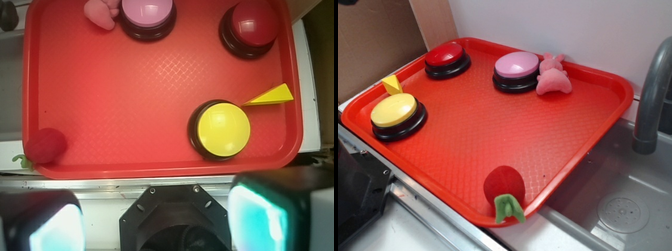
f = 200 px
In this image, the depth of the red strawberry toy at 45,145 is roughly 25.3 cm.
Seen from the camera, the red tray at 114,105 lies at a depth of 29.0 cm.
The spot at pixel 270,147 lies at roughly 30.1 cm from the camera.
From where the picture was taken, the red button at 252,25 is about 27.6 cm away.
